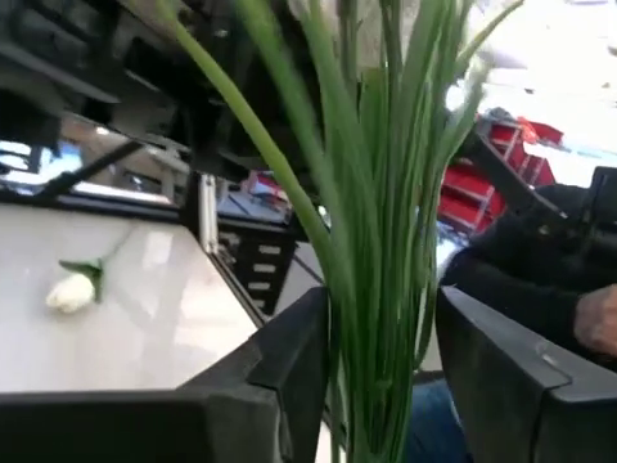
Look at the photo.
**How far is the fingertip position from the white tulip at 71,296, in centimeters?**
42.2 centimeters away.

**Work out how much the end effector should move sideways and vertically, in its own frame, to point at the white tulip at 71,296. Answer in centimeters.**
It's 28.7 centimeters left and 14.5 centimeters down in the gripper's frame.

